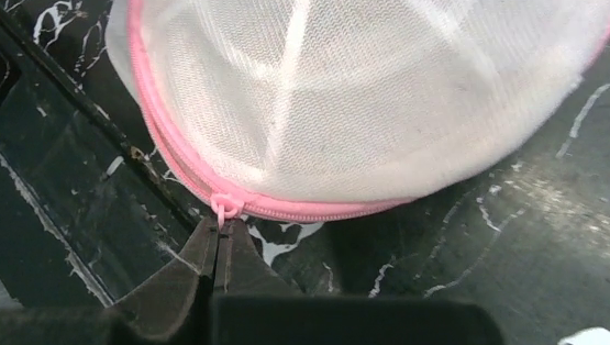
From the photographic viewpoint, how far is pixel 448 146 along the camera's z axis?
13.5 cm

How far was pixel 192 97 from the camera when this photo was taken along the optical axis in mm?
139

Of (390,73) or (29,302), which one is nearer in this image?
(390,73)

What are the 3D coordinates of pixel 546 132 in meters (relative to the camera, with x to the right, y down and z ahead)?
(0.101, -0.017, 0.213)

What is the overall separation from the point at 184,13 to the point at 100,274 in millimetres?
188

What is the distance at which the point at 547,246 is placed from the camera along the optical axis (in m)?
0.21

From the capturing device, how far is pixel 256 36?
5.33 inches

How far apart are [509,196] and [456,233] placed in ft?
0.09

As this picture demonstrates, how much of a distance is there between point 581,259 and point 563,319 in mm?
25

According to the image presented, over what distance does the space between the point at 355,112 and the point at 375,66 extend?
0.044 feet

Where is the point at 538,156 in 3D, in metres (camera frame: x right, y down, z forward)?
(0.097, -0.007, 0.213)

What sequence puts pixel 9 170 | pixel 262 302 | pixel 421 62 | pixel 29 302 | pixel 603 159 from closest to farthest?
pixel 262 302
pixel 421 62
pixel 603 159
pixel 29 302
pixel 9 170

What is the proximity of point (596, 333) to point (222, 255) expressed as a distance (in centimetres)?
16.5

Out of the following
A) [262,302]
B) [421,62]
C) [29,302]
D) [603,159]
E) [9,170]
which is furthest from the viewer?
[9,170]

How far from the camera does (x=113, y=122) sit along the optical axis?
280 millimetres

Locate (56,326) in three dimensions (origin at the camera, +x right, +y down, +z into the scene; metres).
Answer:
(-0.017, 0.011, 0.030)

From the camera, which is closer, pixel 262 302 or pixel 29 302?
pixel 262 302

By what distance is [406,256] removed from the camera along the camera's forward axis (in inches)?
8.70

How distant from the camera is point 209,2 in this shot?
5.36 inches

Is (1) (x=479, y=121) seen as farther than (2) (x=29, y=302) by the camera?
No

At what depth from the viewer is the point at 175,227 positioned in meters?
0.26

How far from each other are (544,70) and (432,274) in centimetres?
11.4

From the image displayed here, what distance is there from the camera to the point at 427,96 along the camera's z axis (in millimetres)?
132
